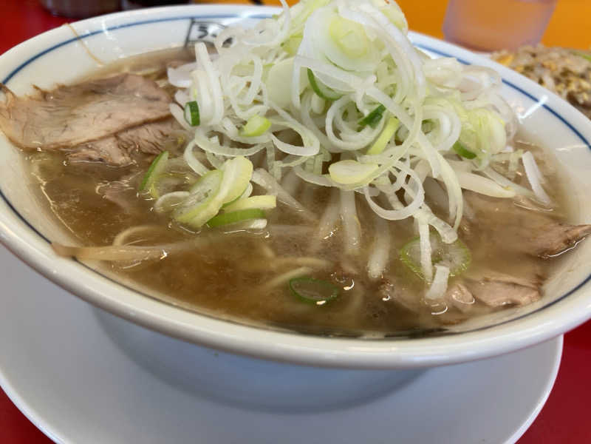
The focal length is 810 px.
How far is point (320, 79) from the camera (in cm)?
27.6
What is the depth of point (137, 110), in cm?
30.9
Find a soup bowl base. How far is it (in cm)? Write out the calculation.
Pixel: (250, 374)
Opposite edges: (105, 332), (418, 377)
Size in pixels = sqrt((418 - 105)^2 + (377 - 332)^2) = 316 px
Real size ≈ 10.1 cm
Depth = focal length * real size / size in pixels = 810 * 10.1 / 316 = 25.9 cm
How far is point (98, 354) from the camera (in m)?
0.260
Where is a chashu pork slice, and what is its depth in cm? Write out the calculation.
Pixel: (125, 143)
Opposite edges: (68, 159), (180, 128)
Size in pixels = sqrt((180 - 68)^2 + (159 - 128)^2) = 116 px
Real size ≈ 4.3 cm
Depth = focal length * real size / size in pixels = 810 * 4.3 / 116 = 30.0 cm
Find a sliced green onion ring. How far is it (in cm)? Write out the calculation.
Pixel: (437, 255)
Opposite edges: (400, 253), (471, 257)
Size in pixels = sqrt((471 - 400)^2 + (257 - 253)^2) = 71 px
Real size ≈ 2.4 cm
Depth = focal length * real size / size in pixels = 810 * 2.4 / 71 = 27.4 cm
